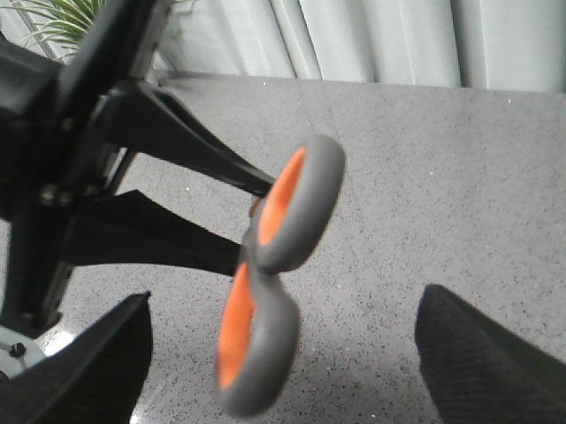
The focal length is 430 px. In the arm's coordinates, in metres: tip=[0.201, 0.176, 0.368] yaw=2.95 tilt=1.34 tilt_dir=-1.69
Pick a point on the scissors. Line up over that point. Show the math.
Scissors: at (265, 327)
Going straight down, the gripper lands at: (288, 320)
Offset right in the image ~ -0.002 m
Offset up in the image ~ -0.012 m
Image right, in the arm's axes = (cos(yaw), sin(yaw)) = (cos(2.95), sin(2.95)) = (-0.982, 0.190)
Image up, in the arm's axes = (-sin(yaw), cos(yaw)) = (-0.190, -0.982)
Move = offset right * image right + offset up * image up = -0.002 * (-0.982, 0.190) + (-0.012) * (-0.190, -0.982) = (0.004, 0.011) m
Target = tip + move = (0.201, 0.176) + (0.004, 0.011) = (0.205, 0.187) m
Distance to move = sqrt(0.004**2 + 0.011**2) = 0.012 m
Lined up already (within 0.02 m)? 0.012 < 0.02, so yes
